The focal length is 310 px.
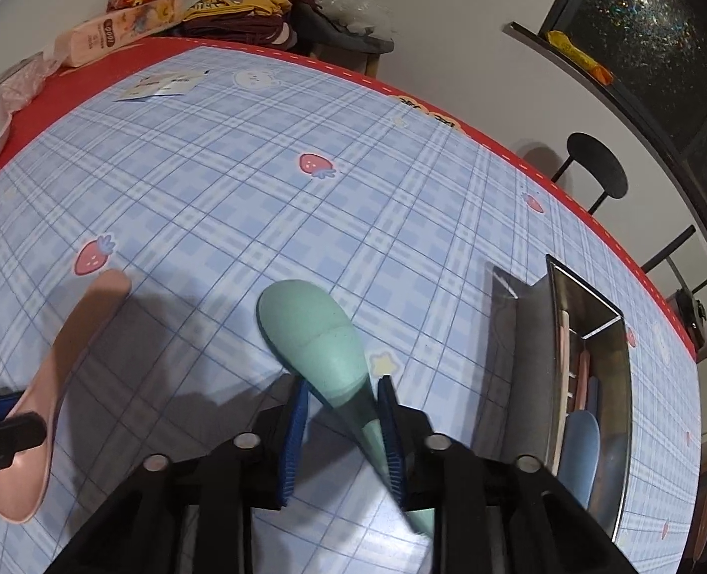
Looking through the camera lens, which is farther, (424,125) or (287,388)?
(424,125)

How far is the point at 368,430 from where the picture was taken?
0.383ft

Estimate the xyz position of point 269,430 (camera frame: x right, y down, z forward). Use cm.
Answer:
(-2.5, 4.3, 8.2)

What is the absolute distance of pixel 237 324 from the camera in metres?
0.135

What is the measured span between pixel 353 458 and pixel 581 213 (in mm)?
403

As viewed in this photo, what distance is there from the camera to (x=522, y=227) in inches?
9.52

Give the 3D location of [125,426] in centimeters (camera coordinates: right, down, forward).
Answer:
(-9.9, 5.9, 9.6)

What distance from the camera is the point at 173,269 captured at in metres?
0.139

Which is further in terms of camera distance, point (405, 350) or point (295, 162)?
point (295, 162)

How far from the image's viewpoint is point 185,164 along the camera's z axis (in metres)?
0.179

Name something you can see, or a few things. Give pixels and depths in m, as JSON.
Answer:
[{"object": "blue spoon", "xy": [579, 446], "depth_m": 0.114}, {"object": "green spoon", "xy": [315, 334], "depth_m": 0.123}, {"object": "metal organizer tray", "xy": [586, 293], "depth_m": 0.166}]

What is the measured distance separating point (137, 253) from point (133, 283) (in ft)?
0.064

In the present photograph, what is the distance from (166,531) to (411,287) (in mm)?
159

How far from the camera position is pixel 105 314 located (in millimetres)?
115

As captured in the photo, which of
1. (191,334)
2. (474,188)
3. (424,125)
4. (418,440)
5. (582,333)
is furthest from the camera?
(424,125)

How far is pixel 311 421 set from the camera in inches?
4.80

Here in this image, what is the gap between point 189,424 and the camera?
0.349 feet

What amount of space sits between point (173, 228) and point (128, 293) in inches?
1.83
